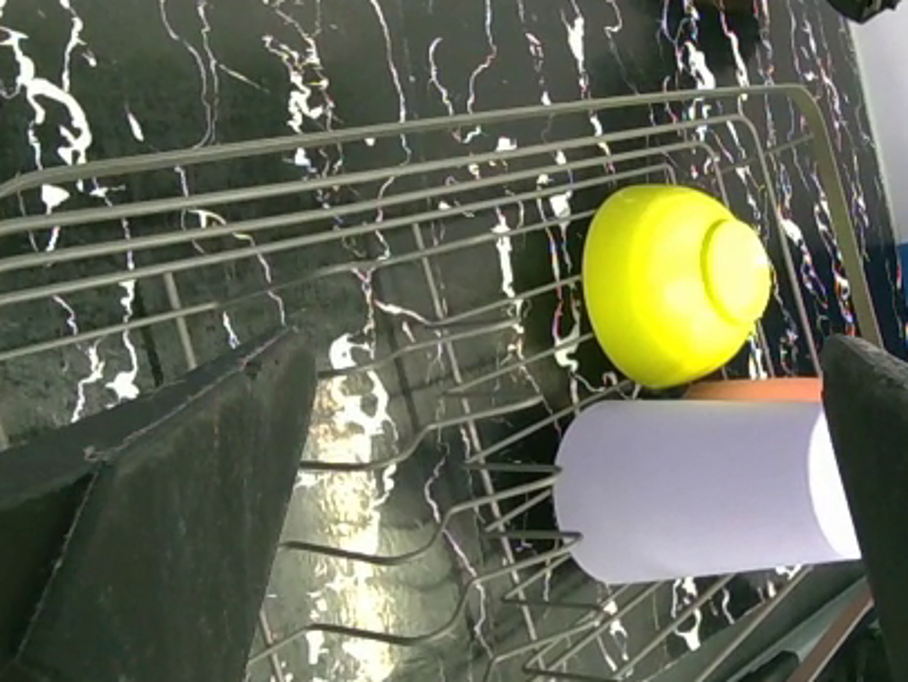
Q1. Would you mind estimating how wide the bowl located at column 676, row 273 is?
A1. 3.7 inches

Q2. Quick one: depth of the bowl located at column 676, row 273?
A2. 16.7 inches

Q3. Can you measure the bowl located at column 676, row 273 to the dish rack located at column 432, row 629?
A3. 7.6 inches

